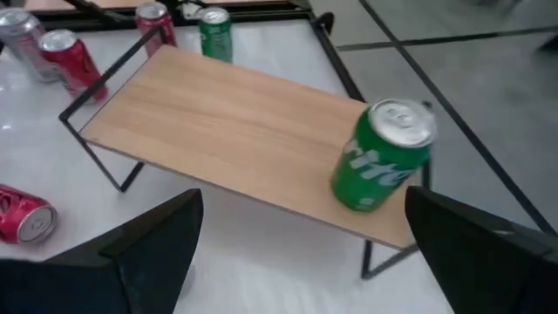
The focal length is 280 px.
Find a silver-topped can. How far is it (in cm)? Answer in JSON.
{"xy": [386, 151], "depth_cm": 22.2}
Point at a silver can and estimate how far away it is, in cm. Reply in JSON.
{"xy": [22, 30], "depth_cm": 47.6}
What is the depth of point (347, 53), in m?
2.185
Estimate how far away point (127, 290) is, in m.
0.060
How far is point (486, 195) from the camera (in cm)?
147.9
